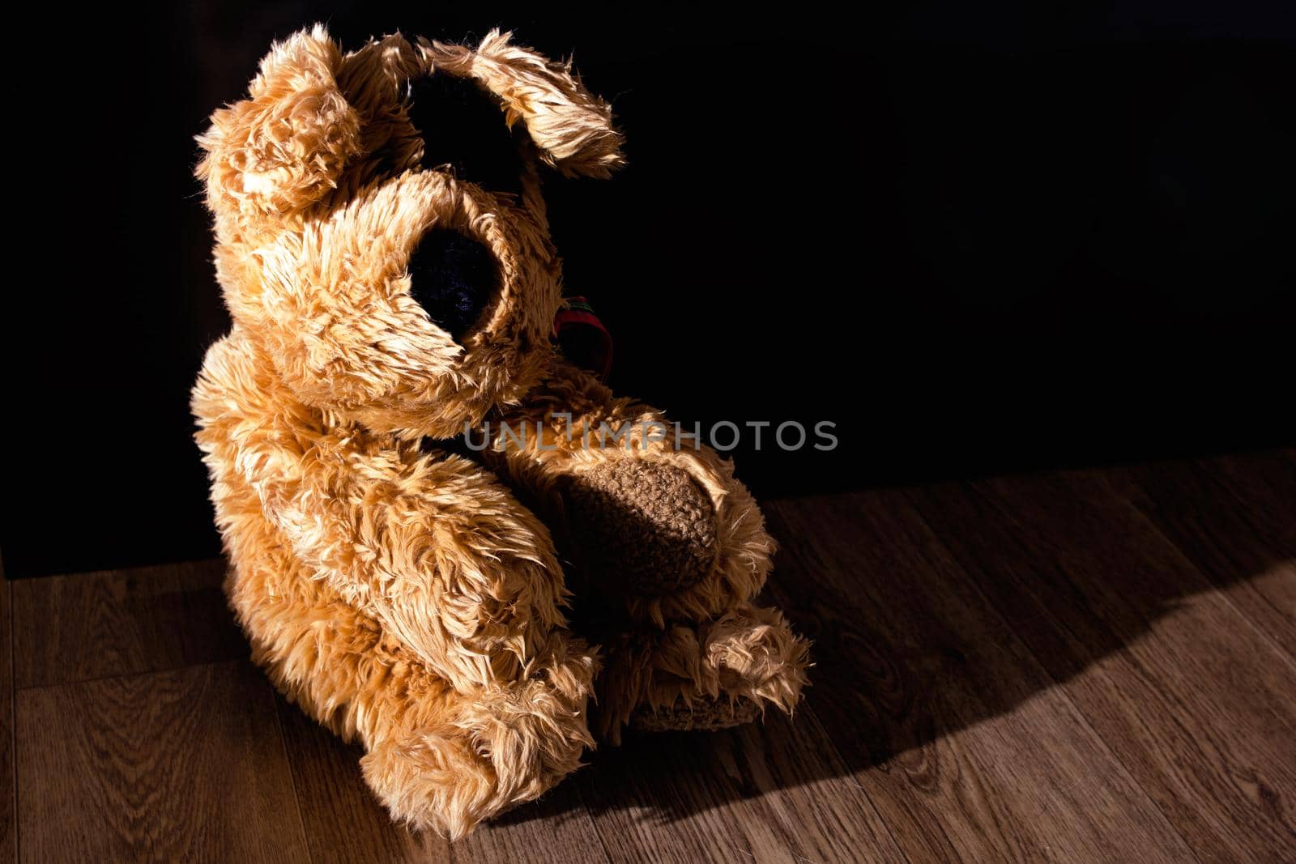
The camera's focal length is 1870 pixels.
<question>What's the actual width across the plush toy dog, in cm? Round it.</question>
<answer>About 16 centimeters.</answer>
<question>Where along the depth axis is the plush toy dog, counting from the camera, in cm? Round it.</question>
<answer>About 70 centimeters.</answer>
<question>Figure out the length of the plush toy dog. Answer in cm. Round it.</question>
<answer>About 29 centimeters.</answer>
